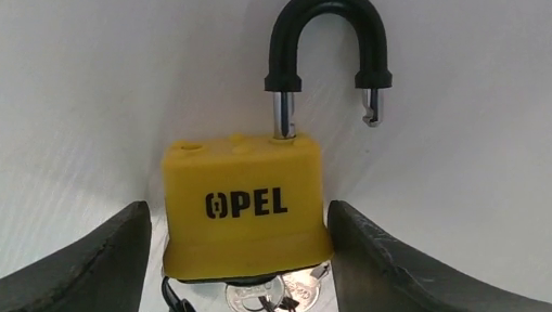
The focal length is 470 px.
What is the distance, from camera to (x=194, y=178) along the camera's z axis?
12.3 centimetres

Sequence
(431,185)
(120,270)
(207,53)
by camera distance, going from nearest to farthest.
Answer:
(120,270), (207,53), (431,185)

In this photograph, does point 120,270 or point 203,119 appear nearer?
point 120,270

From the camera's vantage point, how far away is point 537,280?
6.78 inches

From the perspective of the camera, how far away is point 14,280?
83mm

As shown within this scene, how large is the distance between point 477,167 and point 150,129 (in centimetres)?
10.5

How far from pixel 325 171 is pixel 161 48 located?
64mm

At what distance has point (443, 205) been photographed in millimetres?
159

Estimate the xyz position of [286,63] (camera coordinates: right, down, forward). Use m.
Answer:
(0.003, -0.026, 0.130)

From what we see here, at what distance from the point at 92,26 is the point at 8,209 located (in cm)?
6.8

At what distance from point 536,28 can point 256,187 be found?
0.309ft

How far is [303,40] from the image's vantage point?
5.36 inches

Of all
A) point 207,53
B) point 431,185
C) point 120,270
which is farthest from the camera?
point 431,185

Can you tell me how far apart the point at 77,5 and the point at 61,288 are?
8.4 cm

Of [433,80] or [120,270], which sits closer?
[120,270]

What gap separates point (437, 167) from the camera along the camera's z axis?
15.4 centimetres

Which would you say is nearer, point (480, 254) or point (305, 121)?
point (305, 121)

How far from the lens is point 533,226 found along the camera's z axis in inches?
6.46

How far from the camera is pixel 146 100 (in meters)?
0.139

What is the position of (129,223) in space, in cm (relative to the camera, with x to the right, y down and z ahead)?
(-3.9, 1.8, 12.2)

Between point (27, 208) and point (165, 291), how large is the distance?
54 mm

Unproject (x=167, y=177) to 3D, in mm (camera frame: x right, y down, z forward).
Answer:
(-30, 6, 125)

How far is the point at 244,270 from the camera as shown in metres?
0.126
